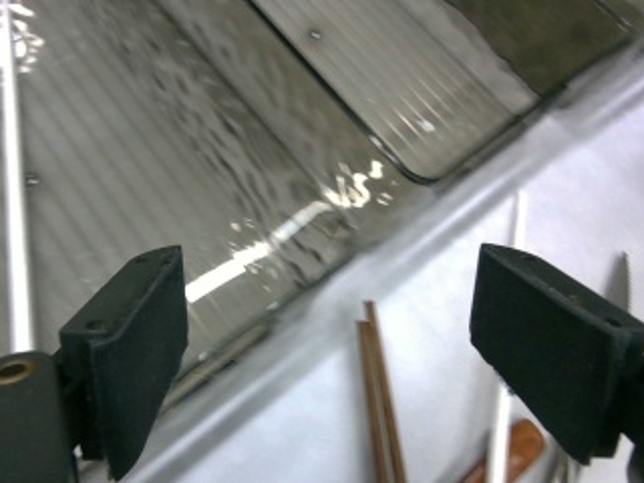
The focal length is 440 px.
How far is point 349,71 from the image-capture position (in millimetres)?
268

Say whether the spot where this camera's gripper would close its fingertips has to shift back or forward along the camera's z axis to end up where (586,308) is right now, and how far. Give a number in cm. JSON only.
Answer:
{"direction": "back", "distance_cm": 4.0}

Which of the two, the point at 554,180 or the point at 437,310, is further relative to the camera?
the point at 554,180

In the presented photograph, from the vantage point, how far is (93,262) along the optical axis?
0.632ft

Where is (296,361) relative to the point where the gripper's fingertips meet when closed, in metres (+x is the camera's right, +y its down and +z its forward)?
(-0.014, 0.047, 0.084)

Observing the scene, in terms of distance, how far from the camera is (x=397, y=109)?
265 millimetres

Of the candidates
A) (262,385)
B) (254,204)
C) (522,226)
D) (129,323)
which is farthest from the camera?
(522,226)

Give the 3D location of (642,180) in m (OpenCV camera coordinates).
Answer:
(0.203, -0.039, 0.288)

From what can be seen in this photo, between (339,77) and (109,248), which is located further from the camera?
(339,77)

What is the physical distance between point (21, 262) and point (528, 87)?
301 millimetres

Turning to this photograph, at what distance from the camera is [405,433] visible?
19.7 cm

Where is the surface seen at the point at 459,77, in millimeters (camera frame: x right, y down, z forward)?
(89, -106, 287)

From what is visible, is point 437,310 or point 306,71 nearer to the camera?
point 306,71

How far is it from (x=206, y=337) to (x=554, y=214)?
208mm

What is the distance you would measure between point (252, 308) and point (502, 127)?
0.632ft

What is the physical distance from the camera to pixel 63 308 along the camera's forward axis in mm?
183

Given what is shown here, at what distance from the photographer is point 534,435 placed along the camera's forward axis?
0.201 m

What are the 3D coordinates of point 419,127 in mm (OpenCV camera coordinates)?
(57, -68, 263)

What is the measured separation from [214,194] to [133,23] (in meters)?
0.119

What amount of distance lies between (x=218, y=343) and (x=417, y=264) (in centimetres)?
10.8

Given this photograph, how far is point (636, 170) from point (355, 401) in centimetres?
23.9

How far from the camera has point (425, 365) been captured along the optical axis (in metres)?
0.211

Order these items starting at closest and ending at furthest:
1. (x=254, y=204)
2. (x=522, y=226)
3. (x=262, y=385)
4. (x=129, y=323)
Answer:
(x=129, y=323) → (x=262, y=385) → (x=254, y=204) → (x=522, y=226)

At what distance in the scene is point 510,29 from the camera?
0.872ft

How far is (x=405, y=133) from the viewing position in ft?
0.849

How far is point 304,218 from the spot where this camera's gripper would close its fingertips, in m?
0.113

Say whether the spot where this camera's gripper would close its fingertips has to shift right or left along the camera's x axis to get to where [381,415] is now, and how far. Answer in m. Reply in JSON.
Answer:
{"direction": "right", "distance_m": 0.023}
